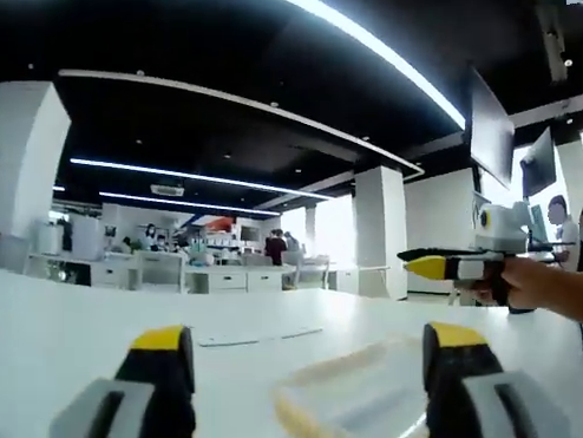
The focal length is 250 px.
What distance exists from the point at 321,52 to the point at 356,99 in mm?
946

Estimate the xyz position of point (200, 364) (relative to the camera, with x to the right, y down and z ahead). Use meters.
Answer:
(-0.143, 0.222, 0.315)

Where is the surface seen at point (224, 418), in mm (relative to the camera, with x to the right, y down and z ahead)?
(-73, 209, 190)

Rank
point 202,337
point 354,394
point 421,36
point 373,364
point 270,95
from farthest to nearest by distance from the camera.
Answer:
point 270,95 → point 421,36 → point 202,337 → point 373,364 → point 354,394

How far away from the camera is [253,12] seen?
5.433 ft

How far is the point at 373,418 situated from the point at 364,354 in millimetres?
172

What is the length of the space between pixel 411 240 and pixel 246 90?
4.145 m

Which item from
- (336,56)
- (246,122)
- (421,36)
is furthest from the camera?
(246,122)

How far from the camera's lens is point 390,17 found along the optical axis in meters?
1.550

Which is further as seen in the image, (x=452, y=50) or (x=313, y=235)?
(x=313, y=235)

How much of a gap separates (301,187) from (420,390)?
5.323 m

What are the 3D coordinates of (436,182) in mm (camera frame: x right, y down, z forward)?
(2942, -741, 4411)

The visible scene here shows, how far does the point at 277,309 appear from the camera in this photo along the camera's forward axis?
675 millimetres

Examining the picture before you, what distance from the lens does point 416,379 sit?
9.57 inches

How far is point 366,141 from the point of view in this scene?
380.3cm

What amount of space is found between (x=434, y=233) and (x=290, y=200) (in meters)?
3.187

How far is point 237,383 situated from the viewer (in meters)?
0.272

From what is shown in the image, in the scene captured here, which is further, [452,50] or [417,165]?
[417,165]

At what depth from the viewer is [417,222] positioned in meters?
4.647

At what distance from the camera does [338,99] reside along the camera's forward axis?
9.640 feet

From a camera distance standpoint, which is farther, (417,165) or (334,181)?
(334,181)

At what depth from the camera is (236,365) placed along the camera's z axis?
0.325 m

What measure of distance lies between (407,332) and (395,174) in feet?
14.723
